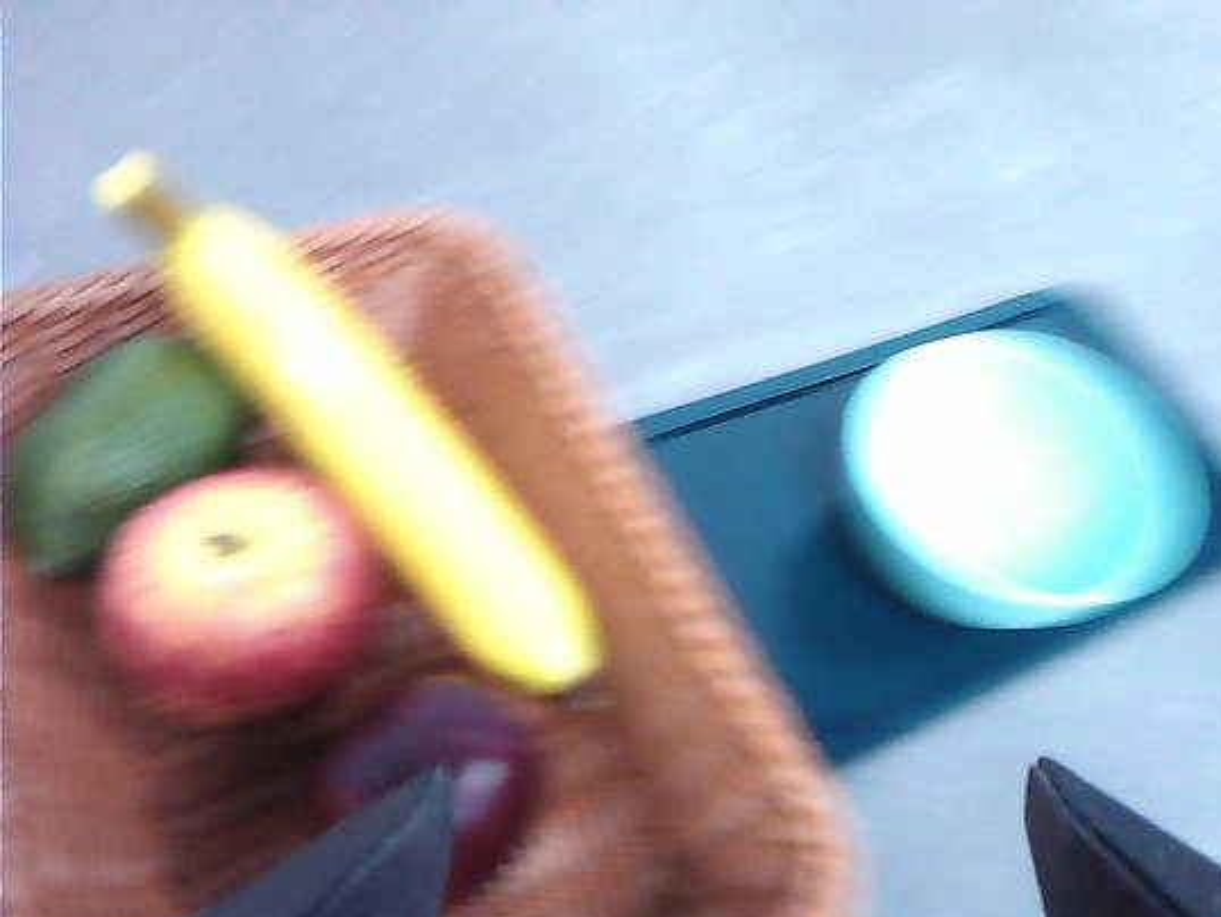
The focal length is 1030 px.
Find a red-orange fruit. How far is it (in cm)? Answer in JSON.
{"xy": [225, 593], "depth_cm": 27.2}
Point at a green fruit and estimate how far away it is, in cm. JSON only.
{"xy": [116, 441], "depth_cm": 30.7}
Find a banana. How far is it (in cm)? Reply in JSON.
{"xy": [373, 441], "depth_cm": 33.2}
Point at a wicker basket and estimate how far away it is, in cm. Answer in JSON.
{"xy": [727, 747], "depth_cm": 30.2}
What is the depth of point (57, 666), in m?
0.298
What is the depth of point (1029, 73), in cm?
64.4
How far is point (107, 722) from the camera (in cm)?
30.4
